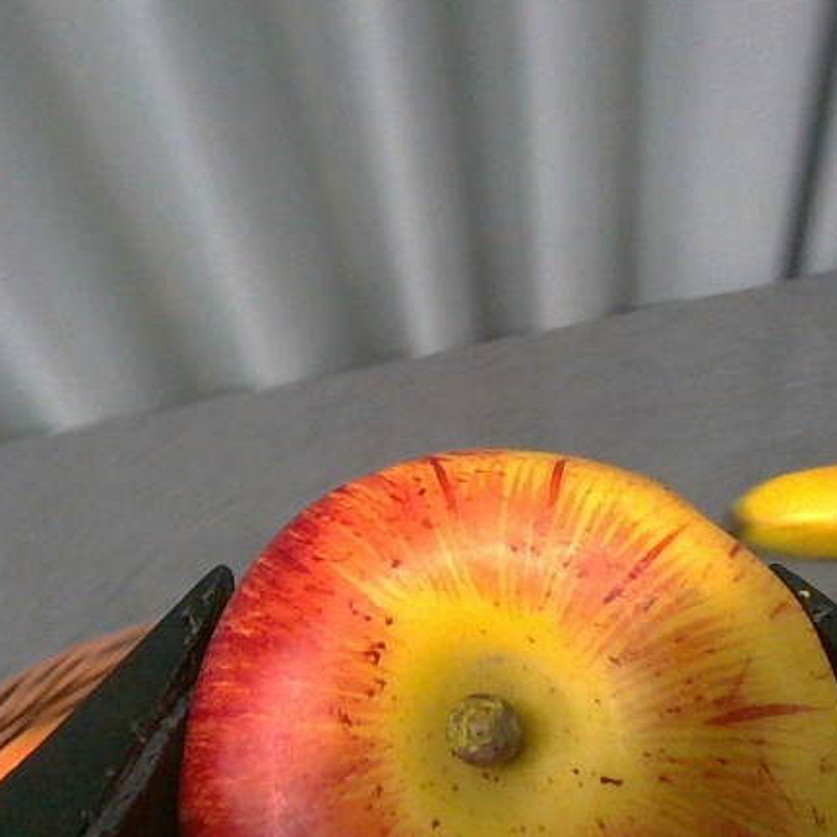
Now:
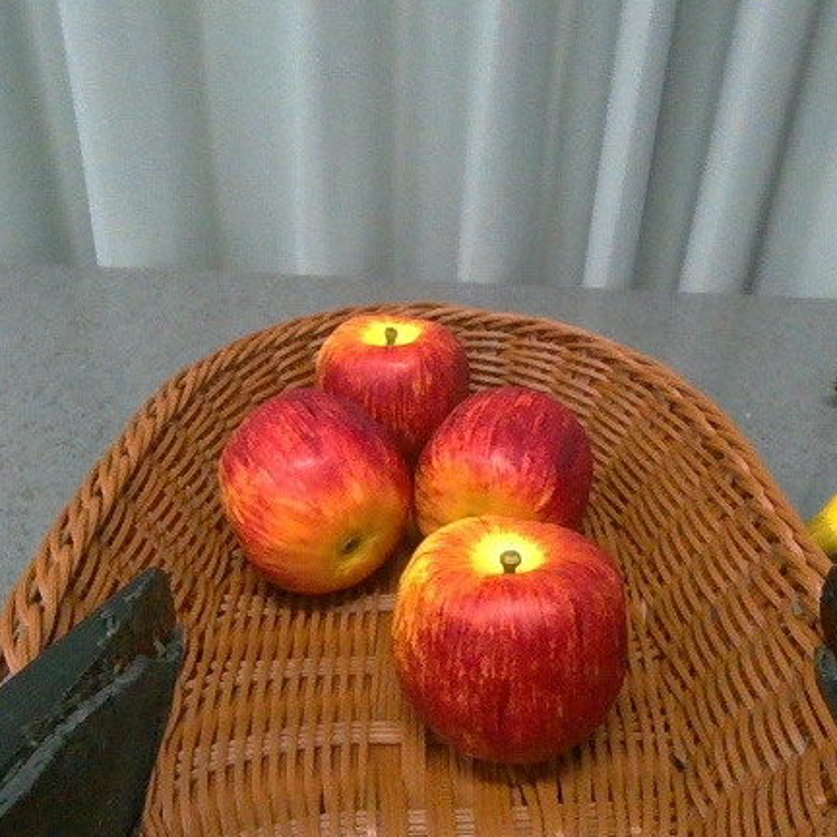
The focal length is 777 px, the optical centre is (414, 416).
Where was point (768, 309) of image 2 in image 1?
[649, 333]
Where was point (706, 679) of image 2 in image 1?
out of view
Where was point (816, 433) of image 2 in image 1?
hidden
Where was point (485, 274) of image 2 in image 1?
[293, 364]
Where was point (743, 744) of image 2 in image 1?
out of view
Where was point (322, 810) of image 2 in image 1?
out of view
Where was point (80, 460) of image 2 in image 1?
out of view
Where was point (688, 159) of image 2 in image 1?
[508, 166]
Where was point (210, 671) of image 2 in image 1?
out of view
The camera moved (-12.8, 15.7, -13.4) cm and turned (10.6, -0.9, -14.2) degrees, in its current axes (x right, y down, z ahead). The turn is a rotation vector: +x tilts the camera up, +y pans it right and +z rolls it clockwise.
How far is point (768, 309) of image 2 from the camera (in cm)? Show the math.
Match in image 1: (649, 333)
Lens distortion: small
With the camera's turn undone = (649, 333) rotated by (-10.6, 0.9, 14.2) degrees = (659, 538)
Disparity in y = 538 − 309 = 229 px
Pixels from centre = 538 − 416 = 122 px
Depth = (focal length × move down − pixels from centre × move ahead) ÷ disparity = (777 × 15.7 − 122 × (-13.4)) ÷ 229 = (12198.9 − (-1634.8)) ÷ 229 = 13833.7 ÷ 229 = 60.4 cm
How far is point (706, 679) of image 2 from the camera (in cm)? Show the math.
Match in image 1: out of view, so can't triangulate
Depth by eye ≈ 24.8 cm
